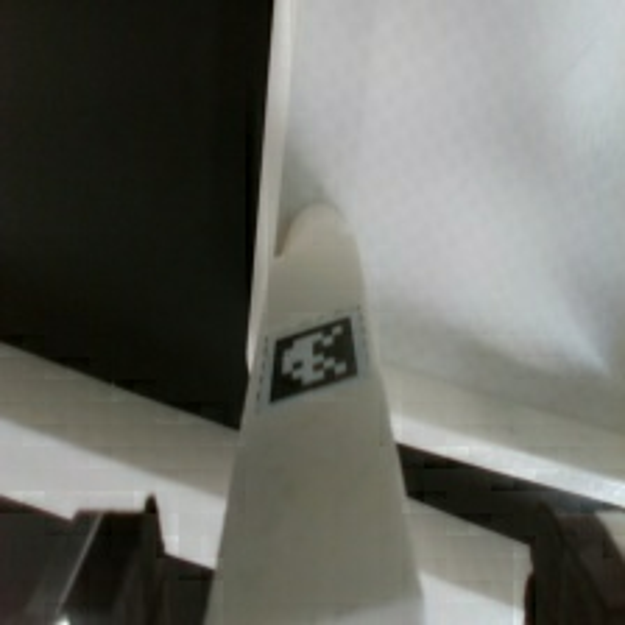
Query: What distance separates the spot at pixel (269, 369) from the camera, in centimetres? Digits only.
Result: 10.6
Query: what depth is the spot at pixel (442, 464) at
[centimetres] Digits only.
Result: 20.6
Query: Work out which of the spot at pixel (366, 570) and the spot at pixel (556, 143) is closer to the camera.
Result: spot at pixel (366, 570)
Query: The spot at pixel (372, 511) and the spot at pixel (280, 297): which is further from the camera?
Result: spot at pixel (280, 297)
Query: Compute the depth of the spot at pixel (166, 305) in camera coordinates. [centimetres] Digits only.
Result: 18.8
